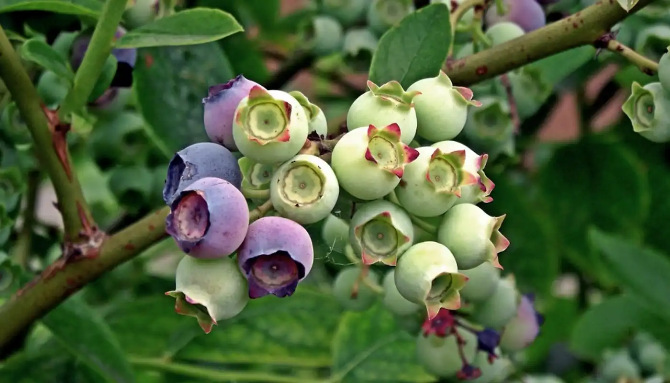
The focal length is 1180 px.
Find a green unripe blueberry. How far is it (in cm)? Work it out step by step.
Pixel: (433, 182)
Endpoints: (403, 207), (465, 155)
Apparent span = sqrt((465 - 403)^2 + (207 - 155)^2) = 81 px
True span ≈ 1.2 cm
Distance = focal length * true span / apparent span = 1180 * 1.2 / 81 = 17.5 cm
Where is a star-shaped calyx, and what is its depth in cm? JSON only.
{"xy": [264, 117], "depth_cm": 16.6}
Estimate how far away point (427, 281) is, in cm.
16.7
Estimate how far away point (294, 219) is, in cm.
16.7
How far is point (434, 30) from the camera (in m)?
0.201
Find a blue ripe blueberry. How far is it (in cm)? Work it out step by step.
Pixel: (208, 219)
Endpoints: (177, 244), (241, 192)
Apparent span = sqrt((241 - 177)^2 + (244 - 192)^2) = 82 px
True span ≈ 1.1 cm
Distance = focal length * true span / apparent span = 1180 * 1.1 / 82 = 15.8 cm
